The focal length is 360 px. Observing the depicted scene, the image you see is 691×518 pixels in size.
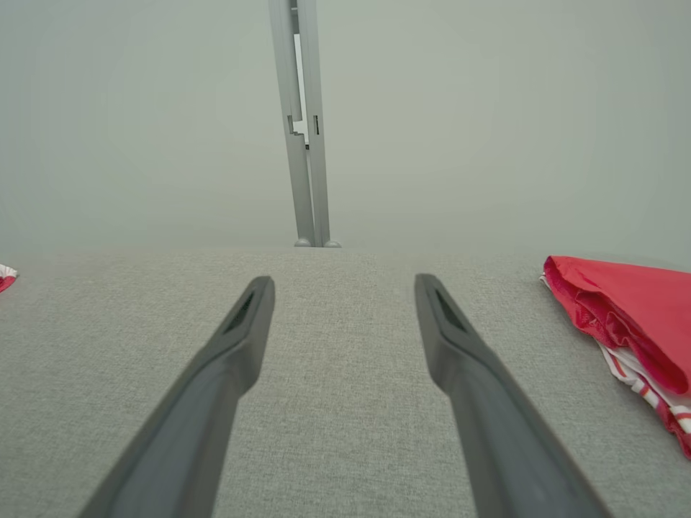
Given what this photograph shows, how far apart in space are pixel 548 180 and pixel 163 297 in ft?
2.230

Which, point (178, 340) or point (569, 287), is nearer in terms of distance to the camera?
point (178, 340)

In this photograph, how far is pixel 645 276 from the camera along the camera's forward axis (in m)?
0.334

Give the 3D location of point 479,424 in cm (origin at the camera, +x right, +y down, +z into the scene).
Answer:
(2.5, 3.0, 6.6)

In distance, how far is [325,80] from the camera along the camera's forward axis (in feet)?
2.096

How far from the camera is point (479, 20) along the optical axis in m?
0.571

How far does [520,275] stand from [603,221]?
17.90 inches

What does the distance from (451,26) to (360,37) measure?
5.91 inches

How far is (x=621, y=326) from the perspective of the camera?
0.905ft

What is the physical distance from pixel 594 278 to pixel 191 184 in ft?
2.453

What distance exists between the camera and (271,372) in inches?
10.55

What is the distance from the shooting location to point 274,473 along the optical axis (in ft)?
0.670

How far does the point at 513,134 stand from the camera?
0.646 metres

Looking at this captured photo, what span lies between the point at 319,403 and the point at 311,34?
2.008 ft

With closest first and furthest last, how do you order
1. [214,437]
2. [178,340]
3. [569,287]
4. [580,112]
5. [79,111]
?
[214,437]
[178,340]
[569,287]
[580,112]
[79,111]

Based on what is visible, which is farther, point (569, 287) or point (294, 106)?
point (294, 106)

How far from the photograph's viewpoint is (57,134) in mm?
753

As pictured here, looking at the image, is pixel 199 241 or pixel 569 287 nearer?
pixel 569 287

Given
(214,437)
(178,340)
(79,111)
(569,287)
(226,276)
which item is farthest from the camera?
(79,111)

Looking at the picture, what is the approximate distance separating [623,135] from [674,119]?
0.082m

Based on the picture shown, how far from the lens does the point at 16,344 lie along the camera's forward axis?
30.6 cm

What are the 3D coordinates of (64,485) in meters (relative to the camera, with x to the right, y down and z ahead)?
(-0.169, 0.136, 0.199)

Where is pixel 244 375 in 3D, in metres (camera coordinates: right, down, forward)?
(-0.024, 0.028, 0.083)
